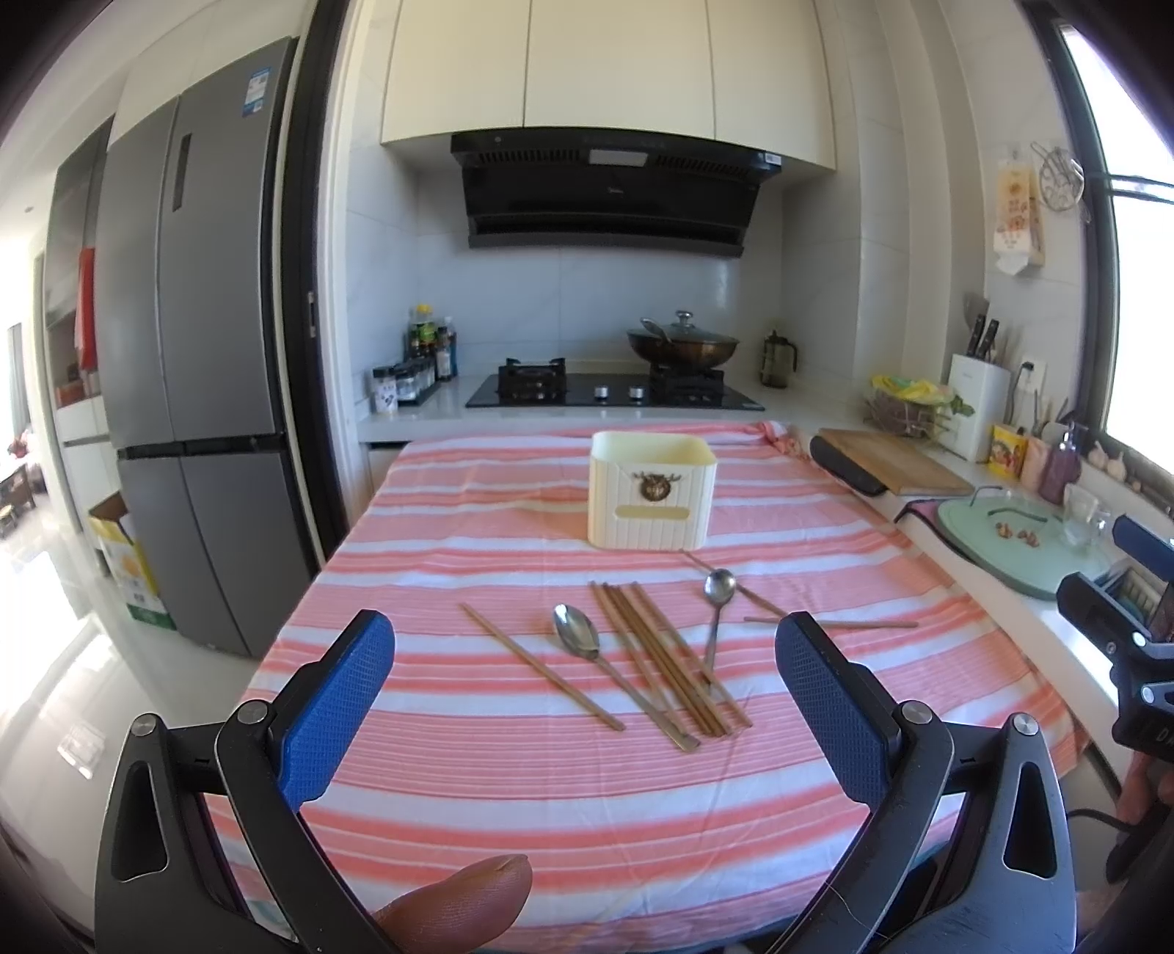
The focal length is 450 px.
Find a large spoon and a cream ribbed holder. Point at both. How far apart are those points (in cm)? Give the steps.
Large spoon: pixel (577, 630), depth ≈ 42.2 cm
Cream ribbed holder: pixel (650, 488), depth ≈ 55.0 cm
Gap across the image ≈ 16.3 cm
Depth gap = 55.0 - 42.2 = 12.8 cm
Total distance = √(gap across the image² + depth gap²) = √(16.3² + 12.8²) = 20.7 cm
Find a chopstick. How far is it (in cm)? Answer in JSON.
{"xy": [588, 704], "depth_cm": 35.4}
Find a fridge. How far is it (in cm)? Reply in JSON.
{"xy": [205, 534], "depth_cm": 97.0}
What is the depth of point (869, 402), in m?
1.021
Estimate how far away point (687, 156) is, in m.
0.922
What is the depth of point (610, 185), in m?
1.096
